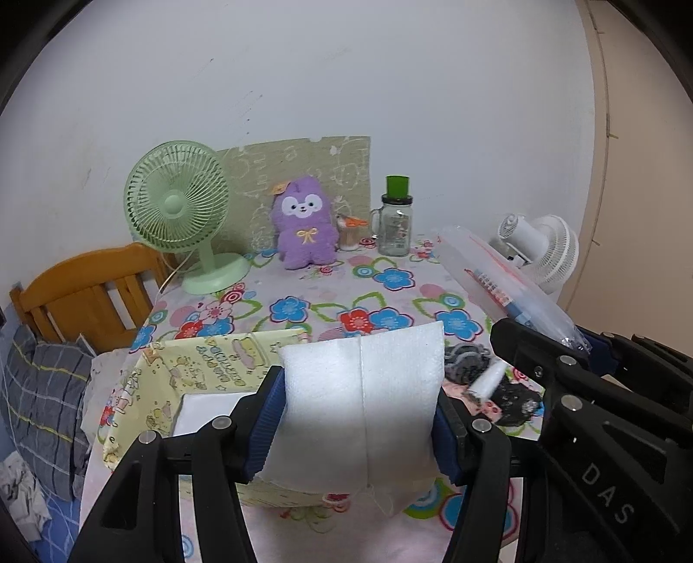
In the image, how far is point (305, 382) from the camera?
105 millimetres

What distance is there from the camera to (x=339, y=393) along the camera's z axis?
0.101 metres

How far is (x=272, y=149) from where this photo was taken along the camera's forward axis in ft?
1.801

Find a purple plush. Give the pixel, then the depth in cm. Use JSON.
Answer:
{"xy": [306, 225], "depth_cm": 55.6}

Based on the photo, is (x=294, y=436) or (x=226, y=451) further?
(x=294, y=436)

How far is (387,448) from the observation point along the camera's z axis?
3.58 inches

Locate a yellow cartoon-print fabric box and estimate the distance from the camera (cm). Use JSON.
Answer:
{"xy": [208, 360], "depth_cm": 26.1}

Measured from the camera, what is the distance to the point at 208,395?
28.8cm

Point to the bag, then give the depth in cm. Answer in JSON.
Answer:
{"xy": [498, 282], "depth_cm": 11.5}

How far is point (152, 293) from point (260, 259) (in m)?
0.382

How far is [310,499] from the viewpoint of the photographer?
0.580 ft

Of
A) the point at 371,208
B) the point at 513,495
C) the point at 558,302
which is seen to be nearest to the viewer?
the point at 513,495

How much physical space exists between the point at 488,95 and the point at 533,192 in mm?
415

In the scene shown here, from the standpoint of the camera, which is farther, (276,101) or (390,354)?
(276,101)

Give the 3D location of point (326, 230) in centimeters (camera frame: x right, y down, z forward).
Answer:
(-5.0, -16.0, 57.6)

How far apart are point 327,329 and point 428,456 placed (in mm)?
331

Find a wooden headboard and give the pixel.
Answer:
(87, 295)

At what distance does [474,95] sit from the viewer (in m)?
0.543

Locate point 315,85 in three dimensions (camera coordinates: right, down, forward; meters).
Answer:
(-0.080, -0.518, 0.478)

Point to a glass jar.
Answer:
(396, 225)

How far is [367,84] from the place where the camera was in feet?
1.631

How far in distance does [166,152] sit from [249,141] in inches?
10.04

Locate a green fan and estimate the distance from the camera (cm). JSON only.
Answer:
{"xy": [178, 204], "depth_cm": 36.2}
